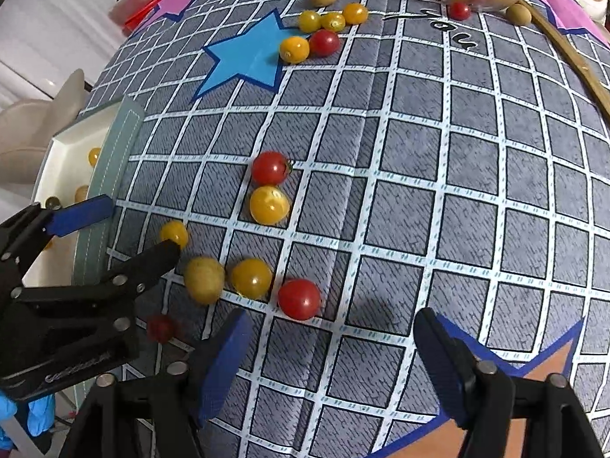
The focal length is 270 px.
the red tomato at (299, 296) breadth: 21 millimetres
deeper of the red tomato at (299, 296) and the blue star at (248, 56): The blue star
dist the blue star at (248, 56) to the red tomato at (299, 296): 208 millimetres
